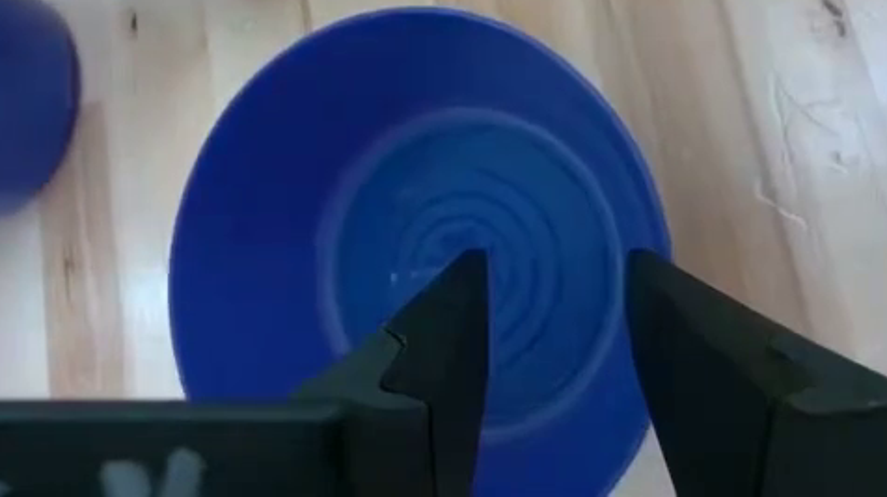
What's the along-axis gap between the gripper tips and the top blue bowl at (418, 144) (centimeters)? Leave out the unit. 6.4
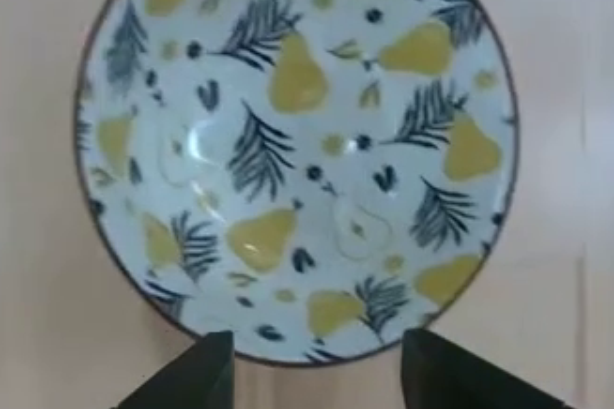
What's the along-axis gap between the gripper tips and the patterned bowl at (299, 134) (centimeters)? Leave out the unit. 10.6
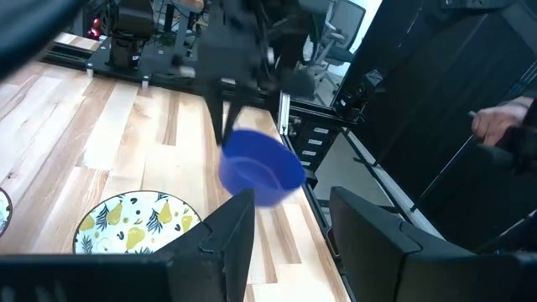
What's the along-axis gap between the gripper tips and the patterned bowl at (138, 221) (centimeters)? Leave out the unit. 17.1
